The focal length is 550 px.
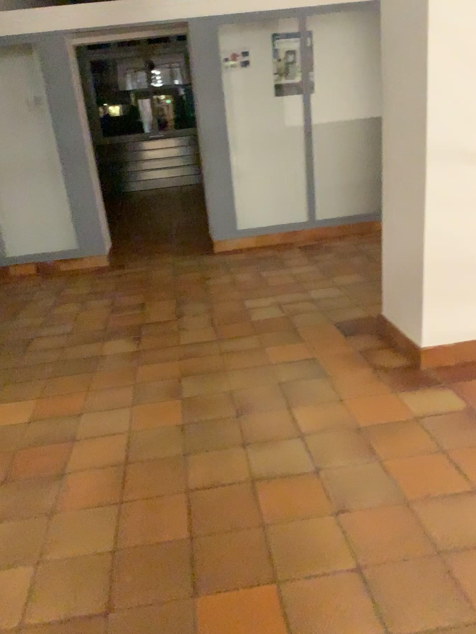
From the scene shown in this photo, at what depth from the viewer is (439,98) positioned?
2.50m

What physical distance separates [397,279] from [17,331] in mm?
2663

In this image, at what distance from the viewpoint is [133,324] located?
12.9 ft

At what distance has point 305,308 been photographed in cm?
386

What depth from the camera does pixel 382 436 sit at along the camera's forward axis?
2326 mm

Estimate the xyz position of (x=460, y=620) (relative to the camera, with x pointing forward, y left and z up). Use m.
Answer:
(1.49, -0.60, -0.81)

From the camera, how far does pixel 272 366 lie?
10.1ft

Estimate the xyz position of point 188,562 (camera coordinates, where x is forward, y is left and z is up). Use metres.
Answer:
(1.77, 0.16, -0.79)

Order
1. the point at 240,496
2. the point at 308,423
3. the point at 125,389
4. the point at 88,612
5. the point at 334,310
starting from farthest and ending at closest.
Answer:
1. the point at 334,310
2. the point at 125,389
3. the point at 308,423
4. the point at 240,496
5. the point at 88,612

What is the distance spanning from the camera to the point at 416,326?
2879 mm

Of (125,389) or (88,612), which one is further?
(125,389)

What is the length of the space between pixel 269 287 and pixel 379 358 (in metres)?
1.57

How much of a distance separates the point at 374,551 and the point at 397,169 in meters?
1.88

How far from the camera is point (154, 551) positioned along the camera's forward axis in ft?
6.01

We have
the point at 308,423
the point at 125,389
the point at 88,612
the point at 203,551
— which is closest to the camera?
the point at 88,612

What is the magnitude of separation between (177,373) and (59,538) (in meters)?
1.27

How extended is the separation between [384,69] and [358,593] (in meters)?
2.24

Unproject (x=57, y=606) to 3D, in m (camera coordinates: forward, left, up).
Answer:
(1.66, 0.54, -0.87)

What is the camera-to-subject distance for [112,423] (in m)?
2.64

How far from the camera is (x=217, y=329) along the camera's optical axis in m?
3.67

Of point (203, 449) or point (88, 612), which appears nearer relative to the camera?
point (88, 612)

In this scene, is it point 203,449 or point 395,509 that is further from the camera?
point 203,449

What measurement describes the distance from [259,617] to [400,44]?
236cm
